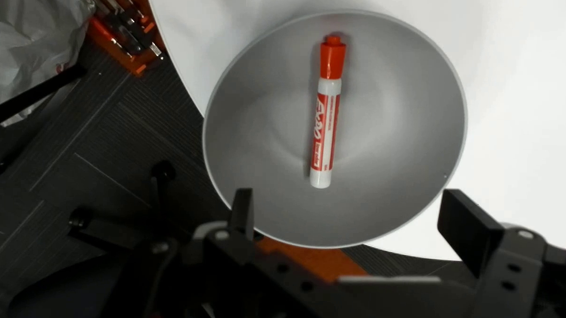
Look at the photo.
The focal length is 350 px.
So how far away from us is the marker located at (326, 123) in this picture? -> 0.27 metres
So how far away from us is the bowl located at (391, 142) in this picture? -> 0.29 metres
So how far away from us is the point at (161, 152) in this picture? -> 1.11 metres
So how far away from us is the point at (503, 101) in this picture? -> 0.28 metres
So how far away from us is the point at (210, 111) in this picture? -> 0.21 metres
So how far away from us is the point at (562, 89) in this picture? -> 0.28 metres
